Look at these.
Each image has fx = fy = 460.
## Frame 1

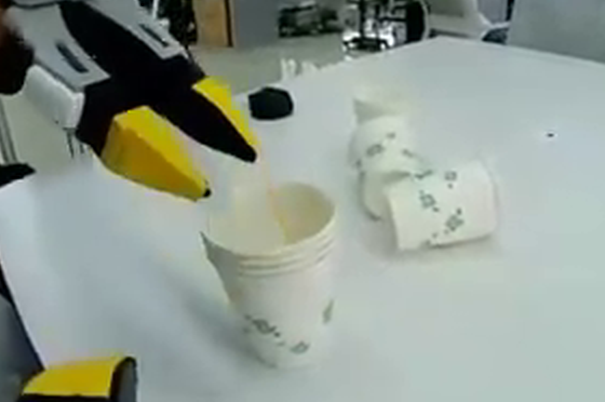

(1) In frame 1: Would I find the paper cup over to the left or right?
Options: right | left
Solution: right
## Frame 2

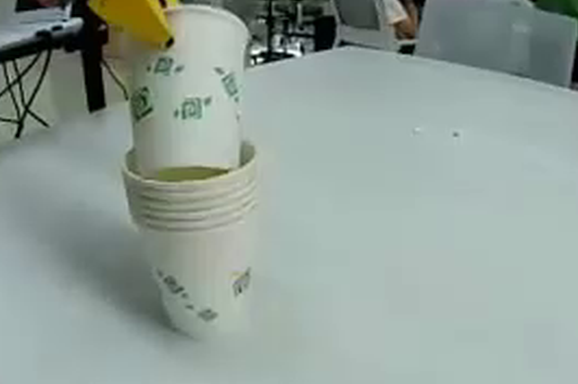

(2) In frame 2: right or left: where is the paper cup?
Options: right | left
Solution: left
